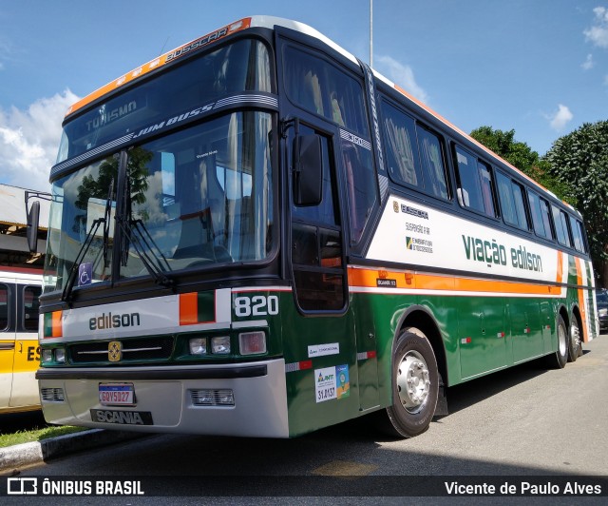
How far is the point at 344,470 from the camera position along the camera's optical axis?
4.73 m

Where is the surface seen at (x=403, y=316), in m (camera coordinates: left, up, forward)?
(-0.94, -0.60, 5.52)

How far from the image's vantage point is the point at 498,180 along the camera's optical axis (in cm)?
900

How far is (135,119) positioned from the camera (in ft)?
16.0

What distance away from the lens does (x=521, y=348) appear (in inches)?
344

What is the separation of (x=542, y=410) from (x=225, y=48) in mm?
5632

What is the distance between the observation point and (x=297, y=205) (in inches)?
169

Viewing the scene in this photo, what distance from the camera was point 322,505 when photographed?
3.90 m

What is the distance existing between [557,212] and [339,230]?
9.46 meters

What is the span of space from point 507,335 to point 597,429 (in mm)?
2311

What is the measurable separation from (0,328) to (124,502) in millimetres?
4765

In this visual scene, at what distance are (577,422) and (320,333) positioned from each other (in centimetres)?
369

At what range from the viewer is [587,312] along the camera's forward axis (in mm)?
13695

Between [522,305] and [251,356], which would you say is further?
[522,305]

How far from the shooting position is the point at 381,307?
17.0 ft

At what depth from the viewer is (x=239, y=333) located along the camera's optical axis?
3.87 meters

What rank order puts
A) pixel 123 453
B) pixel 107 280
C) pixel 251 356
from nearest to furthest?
pixel 251 356
pixel 107 280
pixel 123 453

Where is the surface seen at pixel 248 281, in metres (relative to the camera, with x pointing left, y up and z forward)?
(0.37, -0.19, 3.90)

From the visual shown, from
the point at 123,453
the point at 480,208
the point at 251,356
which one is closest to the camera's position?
the point at 251,356

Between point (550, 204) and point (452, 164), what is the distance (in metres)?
5.82

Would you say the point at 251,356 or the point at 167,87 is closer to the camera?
the point at 251,356

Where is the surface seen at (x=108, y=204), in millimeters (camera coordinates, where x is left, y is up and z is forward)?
(1584, 397, 4730)
